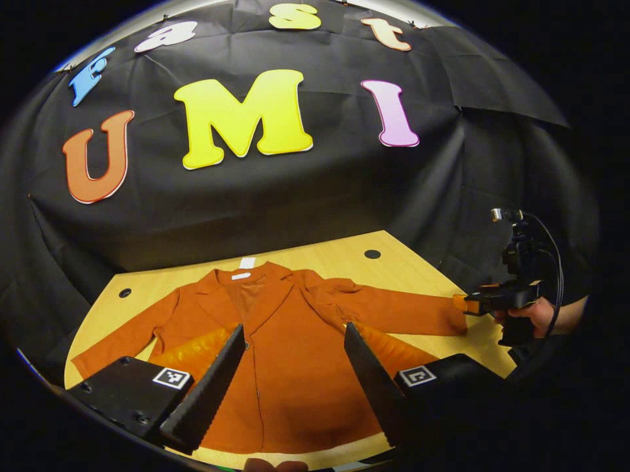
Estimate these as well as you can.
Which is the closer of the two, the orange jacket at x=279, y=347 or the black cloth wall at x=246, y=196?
The orange jacket.

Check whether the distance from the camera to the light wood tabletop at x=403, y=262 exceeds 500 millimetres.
Yes.

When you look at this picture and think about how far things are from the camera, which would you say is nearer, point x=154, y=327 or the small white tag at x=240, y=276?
Point x=154, y=327.

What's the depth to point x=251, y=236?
646 millimetres.

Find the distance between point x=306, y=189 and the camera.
597 millimetres.

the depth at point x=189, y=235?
561 millimetres.

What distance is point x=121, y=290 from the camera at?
472 millimetres.

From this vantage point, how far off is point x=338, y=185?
622 millimetres.

